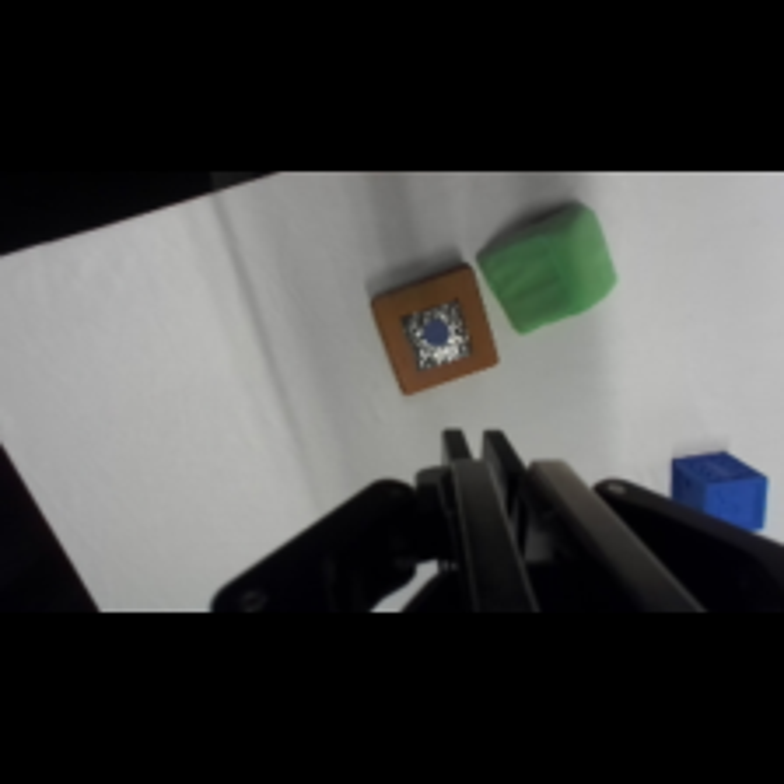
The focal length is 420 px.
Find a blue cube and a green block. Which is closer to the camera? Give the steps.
Blue cube: at (726, 488), depth ≈ 39.5 cm
Green block: at (558, 267), depth ≈ 34.0 cm
Comparison: 34.0 < 39.5
Closer to the camera: green block
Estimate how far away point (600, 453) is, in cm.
43.5
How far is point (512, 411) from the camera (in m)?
0.42
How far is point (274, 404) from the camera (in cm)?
41.5
